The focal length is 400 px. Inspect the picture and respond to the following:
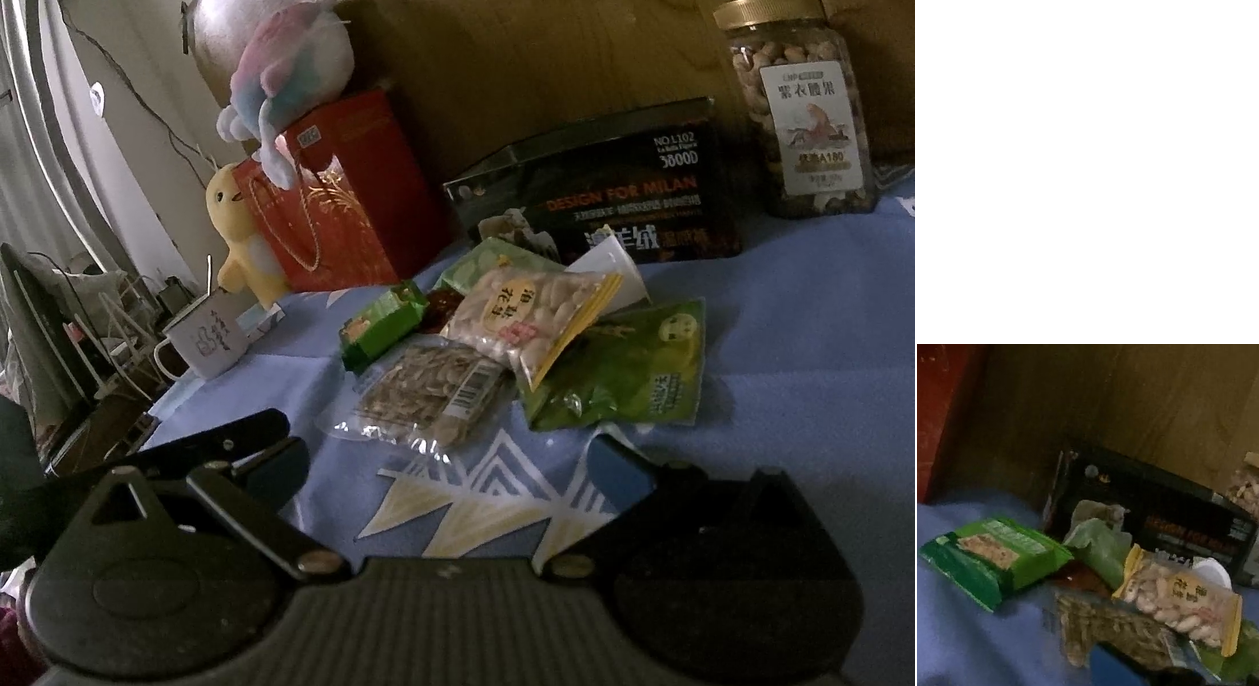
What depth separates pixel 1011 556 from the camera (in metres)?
0.234

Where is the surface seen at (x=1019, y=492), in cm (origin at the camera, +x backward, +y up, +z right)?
(-45.6, 2.6, -8.0)

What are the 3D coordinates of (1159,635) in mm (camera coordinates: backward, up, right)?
(-233, -72, 46)

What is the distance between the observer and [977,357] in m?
0.339

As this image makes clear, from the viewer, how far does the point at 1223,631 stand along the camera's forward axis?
0.242 m

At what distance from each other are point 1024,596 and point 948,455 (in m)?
0.197

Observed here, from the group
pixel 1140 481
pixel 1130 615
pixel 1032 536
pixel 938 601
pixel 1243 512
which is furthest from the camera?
pixel 1243 512

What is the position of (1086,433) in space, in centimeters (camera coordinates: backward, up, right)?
(-45.4, 9.4, 0.1)

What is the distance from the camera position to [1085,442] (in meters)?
0.456

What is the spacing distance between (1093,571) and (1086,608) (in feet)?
0.170

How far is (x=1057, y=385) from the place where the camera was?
42.8 centimetres

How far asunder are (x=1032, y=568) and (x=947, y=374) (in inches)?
6.92

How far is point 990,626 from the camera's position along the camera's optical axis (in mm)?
197

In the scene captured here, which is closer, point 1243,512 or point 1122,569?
point 1122,569

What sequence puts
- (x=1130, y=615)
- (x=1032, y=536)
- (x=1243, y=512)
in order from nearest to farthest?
(x=1130, y=615) < (x=1032, y=536) < (x=1243, y=512)

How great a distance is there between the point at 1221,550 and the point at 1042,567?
19.0 cm

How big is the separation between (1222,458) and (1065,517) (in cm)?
26.0

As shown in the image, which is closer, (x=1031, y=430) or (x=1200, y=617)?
(x=1200, y=617)

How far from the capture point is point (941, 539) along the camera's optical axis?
0.766 feet

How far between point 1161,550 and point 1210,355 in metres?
0.255

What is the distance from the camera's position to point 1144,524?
0.345m

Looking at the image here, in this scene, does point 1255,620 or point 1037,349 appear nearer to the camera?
point 1255,620

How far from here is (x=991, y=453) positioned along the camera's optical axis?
440 mm
